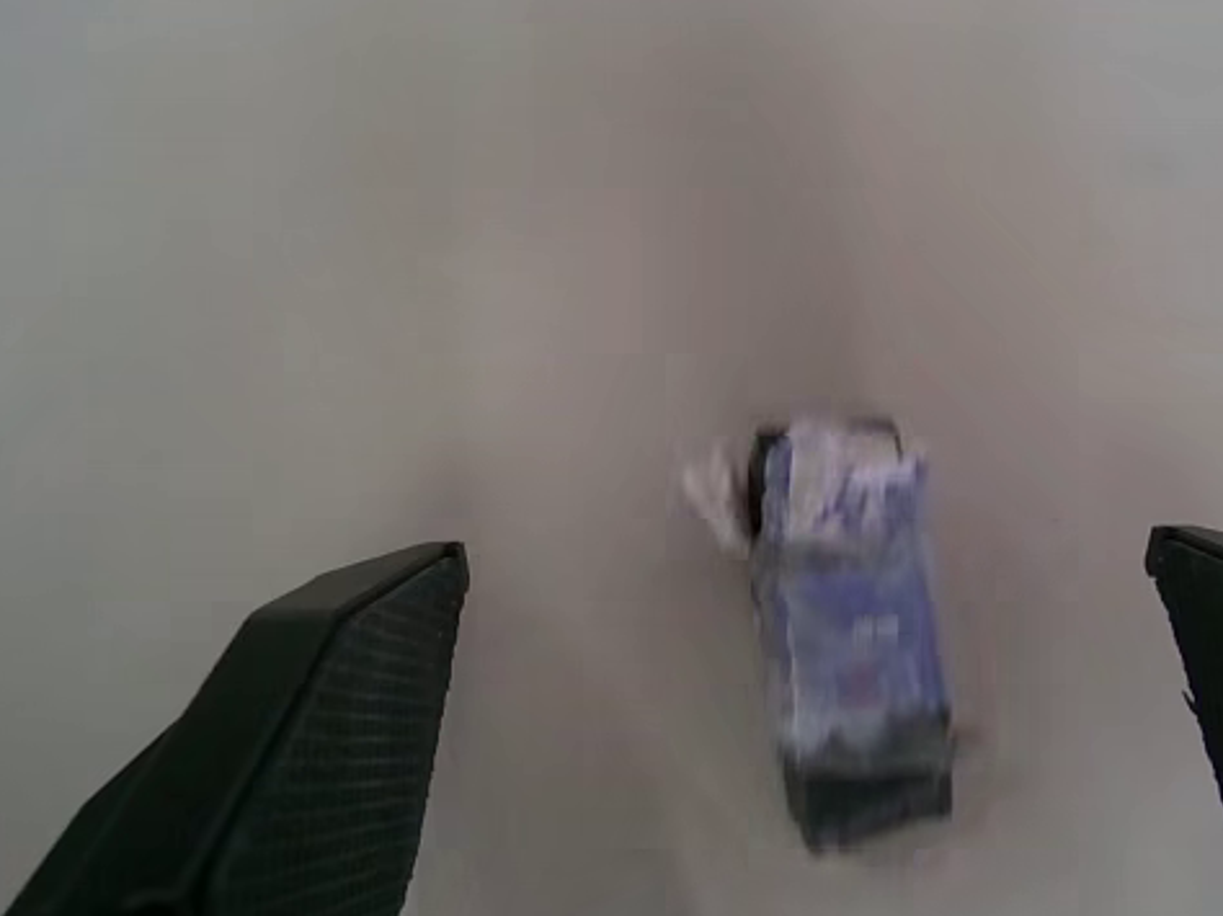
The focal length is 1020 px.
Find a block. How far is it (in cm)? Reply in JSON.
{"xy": [845, 630], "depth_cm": 10.5}
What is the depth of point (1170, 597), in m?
0.099
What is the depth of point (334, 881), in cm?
6.9
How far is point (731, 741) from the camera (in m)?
0.112
